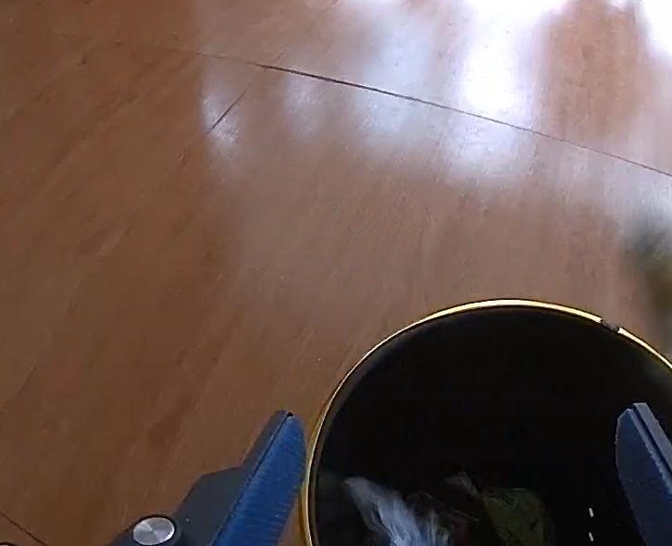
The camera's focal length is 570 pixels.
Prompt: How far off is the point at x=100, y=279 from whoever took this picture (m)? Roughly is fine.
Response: 0.67 meters.

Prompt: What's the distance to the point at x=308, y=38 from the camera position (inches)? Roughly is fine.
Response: That's 40 inches.

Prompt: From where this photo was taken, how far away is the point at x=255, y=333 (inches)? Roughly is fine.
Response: The camera is 24 inches from the point at x=255, y=333.

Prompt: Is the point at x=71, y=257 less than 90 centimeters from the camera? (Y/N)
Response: Y

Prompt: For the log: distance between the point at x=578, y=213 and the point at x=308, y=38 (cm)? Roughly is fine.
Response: That's roughly 60 centimeters.

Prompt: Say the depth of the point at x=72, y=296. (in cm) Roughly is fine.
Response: Looks like 65 centimeters.

